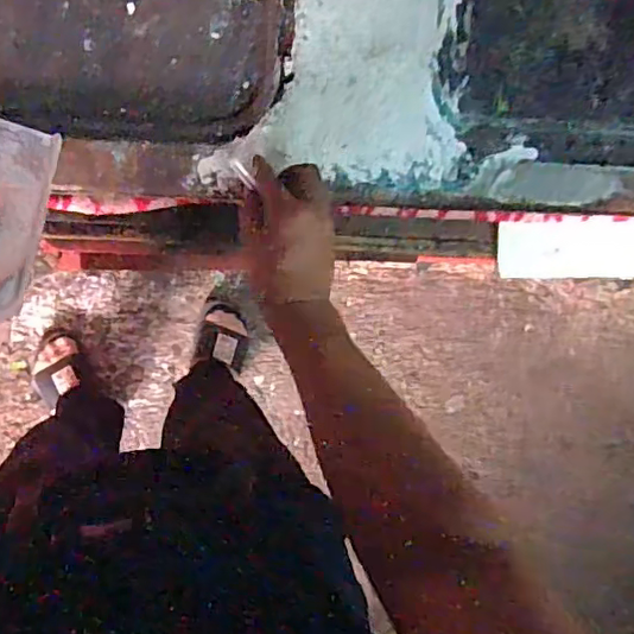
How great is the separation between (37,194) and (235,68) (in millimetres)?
228

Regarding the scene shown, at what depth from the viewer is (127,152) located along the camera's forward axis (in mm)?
536

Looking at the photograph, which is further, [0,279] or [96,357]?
[96,357]

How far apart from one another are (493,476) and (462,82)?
101.6cm

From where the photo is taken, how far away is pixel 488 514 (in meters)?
1.492

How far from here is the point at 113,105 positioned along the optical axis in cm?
54.7

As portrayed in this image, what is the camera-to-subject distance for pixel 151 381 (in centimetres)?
127.4

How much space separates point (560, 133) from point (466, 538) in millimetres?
986

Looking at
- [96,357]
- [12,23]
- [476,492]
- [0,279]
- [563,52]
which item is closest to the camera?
[0,279]

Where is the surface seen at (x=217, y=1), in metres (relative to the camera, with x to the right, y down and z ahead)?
(-0.090, -0.273, 0.563)

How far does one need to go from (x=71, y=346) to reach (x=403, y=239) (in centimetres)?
74.2

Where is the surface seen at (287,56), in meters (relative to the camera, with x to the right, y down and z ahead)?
(-0.031, -0.224, 0.573)

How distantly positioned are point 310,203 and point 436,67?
17.8 cm

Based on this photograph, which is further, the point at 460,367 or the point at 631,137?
the point at 460,367

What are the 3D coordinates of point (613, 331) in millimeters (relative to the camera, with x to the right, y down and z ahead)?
(592, 29, 1581)

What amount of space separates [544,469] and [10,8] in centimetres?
144.4

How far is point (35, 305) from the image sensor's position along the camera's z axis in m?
1.184

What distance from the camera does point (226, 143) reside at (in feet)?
1.853

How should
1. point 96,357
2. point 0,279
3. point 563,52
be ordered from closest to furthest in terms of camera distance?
1. point 0,279
2. point 563,52
3. point 96,357

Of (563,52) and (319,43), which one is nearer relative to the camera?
(319,43)

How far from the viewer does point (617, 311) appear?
157.2 cm

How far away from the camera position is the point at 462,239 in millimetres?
735

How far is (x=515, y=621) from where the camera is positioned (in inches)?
57.89
